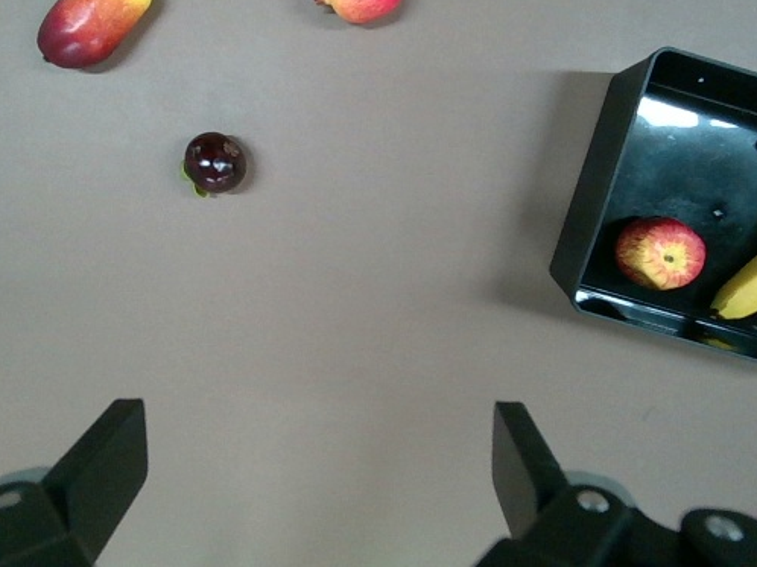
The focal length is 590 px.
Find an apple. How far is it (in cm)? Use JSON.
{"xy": [660, 251], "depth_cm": 55.1}
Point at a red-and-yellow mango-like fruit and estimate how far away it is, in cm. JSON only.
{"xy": [99, 11], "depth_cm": 55.3}
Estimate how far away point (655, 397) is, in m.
0.636
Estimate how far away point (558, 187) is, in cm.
61.3
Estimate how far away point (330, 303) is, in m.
0.631
